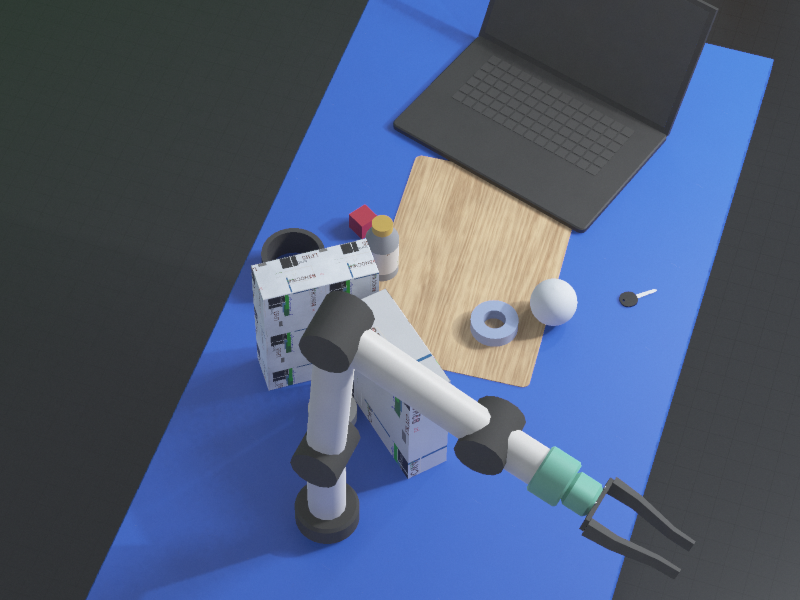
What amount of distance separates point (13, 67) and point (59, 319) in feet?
2.269

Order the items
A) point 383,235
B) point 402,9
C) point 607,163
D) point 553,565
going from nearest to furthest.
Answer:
point 553,565
point 383,235
point 607,163
point 402,9

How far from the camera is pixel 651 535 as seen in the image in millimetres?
3859

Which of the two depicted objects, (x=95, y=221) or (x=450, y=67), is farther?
(x=95, y=221)

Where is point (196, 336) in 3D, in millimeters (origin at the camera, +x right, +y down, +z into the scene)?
(-397, 71, 4116)

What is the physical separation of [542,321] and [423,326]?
6.65 inches

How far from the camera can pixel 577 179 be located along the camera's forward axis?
314.8 cm

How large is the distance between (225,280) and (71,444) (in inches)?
18.68

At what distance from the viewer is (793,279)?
166.08 inches

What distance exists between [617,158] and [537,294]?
1.066ft

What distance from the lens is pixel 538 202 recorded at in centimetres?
312.1

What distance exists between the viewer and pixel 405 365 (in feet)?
8.095

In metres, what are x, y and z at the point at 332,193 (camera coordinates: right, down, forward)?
(-0.101, -0.159, 3.142)

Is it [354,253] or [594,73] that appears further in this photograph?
[594,73]

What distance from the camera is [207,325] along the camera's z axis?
13.556 feet

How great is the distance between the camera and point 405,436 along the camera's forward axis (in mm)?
2772

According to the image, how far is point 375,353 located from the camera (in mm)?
2450

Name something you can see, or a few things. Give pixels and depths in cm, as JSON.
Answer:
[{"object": "box", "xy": [298, 300], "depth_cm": 278.1}, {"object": "key", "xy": [632, 297], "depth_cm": 302.8}]
